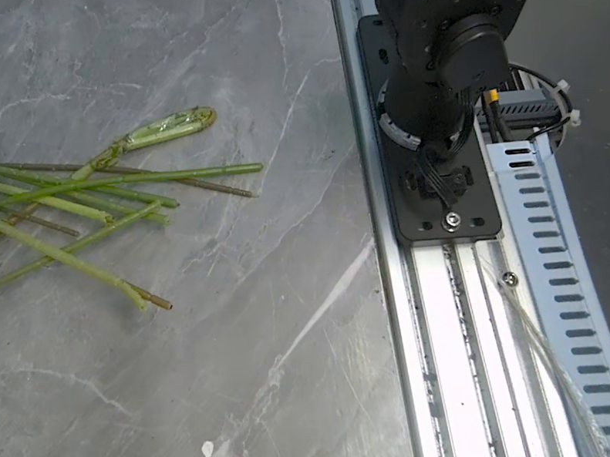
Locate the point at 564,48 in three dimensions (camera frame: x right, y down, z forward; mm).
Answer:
(204, -135, 464)

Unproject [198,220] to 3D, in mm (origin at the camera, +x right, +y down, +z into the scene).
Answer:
(-81, -6, 374)

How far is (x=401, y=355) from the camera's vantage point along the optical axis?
1.134 ft

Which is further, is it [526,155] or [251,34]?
[251,34]

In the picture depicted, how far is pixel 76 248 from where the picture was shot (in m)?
0.354

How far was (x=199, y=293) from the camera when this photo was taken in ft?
1.147

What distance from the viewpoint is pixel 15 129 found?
1.305ft

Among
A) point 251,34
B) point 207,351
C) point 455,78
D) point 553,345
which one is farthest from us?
point 251,34

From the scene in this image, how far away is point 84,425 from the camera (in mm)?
305

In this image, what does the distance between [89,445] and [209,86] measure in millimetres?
274

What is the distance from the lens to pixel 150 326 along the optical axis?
33.6 centimetres

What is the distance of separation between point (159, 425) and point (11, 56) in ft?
1.089

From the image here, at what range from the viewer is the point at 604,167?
16.38 inches

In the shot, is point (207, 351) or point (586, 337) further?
point (586, 337)

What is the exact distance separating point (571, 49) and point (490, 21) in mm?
204

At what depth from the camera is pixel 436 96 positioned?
36.0cm

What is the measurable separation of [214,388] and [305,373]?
58 millimetres

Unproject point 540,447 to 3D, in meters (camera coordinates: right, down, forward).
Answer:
(0.135, 0.122, 0.327)

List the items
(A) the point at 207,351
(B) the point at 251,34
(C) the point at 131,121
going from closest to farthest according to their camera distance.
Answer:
(A) the point at 207,351
(C) the point at 131,121
(B) the point at 251,34

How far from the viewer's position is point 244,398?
1.056 ft

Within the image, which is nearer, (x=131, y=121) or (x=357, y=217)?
(x=357, y=217)

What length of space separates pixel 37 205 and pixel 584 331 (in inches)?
15.20

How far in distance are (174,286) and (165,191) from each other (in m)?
0.073
